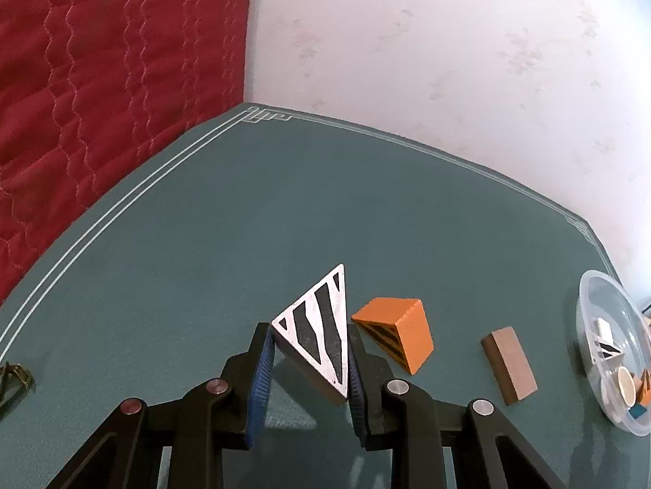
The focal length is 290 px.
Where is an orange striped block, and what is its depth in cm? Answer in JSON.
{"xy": [403, 335], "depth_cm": 16.2}
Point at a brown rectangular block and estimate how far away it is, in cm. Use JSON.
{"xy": [509, 365], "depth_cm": 15.8}
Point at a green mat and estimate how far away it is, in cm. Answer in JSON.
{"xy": [192, 244], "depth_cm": 22.4}
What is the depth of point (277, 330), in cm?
10.5
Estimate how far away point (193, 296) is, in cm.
19.0
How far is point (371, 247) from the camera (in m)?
0.247
